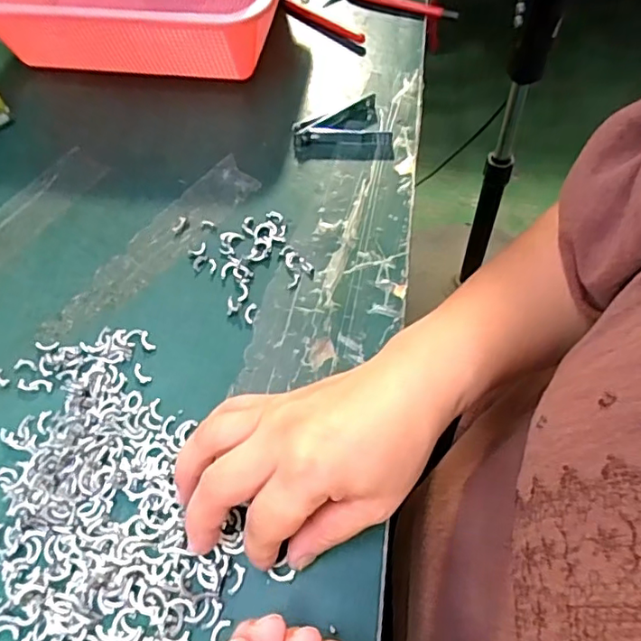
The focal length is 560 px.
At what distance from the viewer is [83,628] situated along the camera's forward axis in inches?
10.70

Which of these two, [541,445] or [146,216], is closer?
[541,445]

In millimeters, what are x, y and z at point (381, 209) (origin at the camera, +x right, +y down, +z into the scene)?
(44, -80, 402)

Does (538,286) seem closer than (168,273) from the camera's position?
Yes

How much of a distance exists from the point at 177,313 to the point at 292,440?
16.0 centimetres

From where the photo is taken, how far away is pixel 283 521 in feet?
0.80

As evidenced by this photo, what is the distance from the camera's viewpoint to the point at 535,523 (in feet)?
0.75

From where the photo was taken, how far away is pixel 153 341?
14.06 inches

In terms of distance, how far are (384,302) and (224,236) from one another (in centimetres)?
12.2

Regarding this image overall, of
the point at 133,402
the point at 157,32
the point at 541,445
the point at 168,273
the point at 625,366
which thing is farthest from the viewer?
the point at 157,32

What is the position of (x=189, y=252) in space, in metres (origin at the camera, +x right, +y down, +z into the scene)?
(-0.091, -0.047, 0.390)

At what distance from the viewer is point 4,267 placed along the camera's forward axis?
0.40m

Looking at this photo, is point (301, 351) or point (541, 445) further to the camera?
point (301, 351)

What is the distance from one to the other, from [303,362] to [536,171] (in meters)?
1.26

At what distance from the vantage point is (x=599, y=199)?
291 mm

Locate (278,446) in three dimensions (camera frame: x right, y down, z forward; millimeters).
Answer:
(-19, 56, 247)

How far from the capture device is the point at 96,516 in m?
0.30

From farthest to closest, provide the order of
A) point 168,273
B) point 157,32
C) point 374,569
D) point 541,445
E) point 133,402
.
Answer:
point 157,32 > point 168,273 > point 133,402 > point 374,569 > point 541,445

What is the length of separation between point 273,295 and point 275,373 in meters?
0.06

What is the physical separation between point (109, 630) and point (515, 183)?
1.33m

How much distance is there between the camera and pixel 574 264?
11.50 inches

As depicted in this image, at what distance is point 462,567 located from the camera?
31.5cm

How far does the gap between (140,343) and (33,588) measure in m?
0.14
